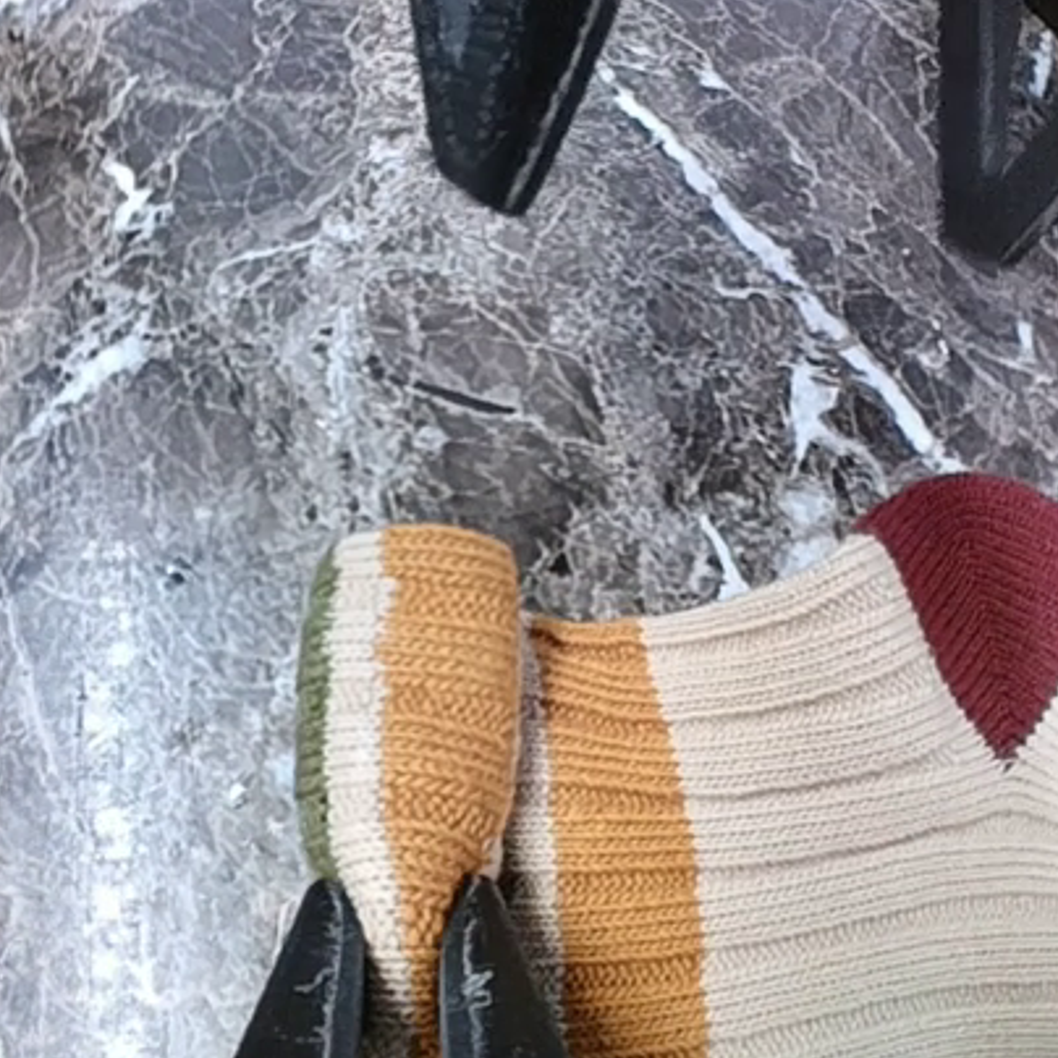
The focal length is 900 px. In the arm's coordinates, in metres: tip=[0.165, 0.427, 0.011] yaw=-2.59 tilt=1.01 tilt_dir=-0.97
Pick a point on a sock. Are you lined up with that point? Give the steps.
Sock: at (896, 818)
Spot straight below the gripper: (400, 922)
Offset right in the image ≈ 0.062 m
Offset up in the image ≈ 0.007 m
Image right, in the arm's axes = (cos(yaw), sin(yaw)) = (cos(-2.59), sin(-2.59)) = (-0.852, -0.524)
Image up, in the arm's axes = (-sin(yaw), cos(yaw)) = (0.524, -0.852)
Move = offset right × image right + offset up × image up = 0.062 × (-0.852, -0.524) + 0.007 × (0.524, -0.852) = (-0.049, -0.038) m
Goal = tip + move = (0.165, 0.427) + (-0.049, -0.038) = (0.116, 0.389) m
Length of the move = √((-0.049)² + (-0.038)²) = 0.062 m
Lined up (within 0.02 m)? 0.062 ≥ 0.02, so no
